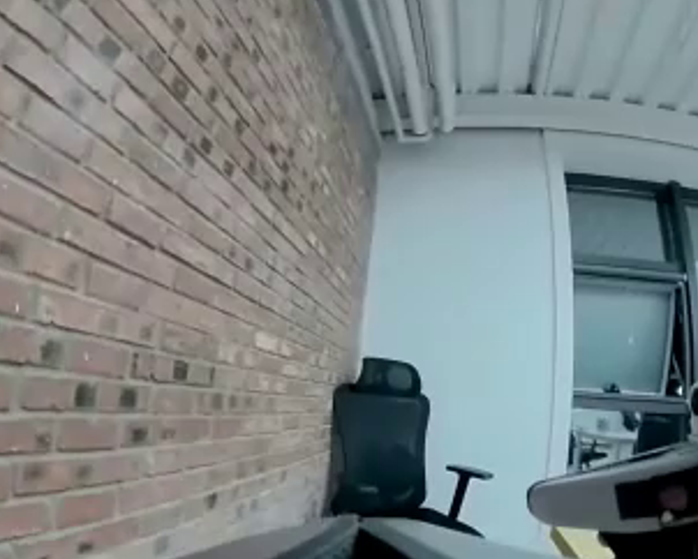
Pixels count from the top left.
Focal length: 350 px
Operator: How far away does point 627,336 sit from the point where this was shot? No need to be exact.
Robot: 1.9 m
Operator: camera to point 324,361 distance pls
No need to be exact.
Robot: 1.4 m
Operator: need distance point 359,167 to point 225,553
No need to be exact.
Robot: 1.9 m
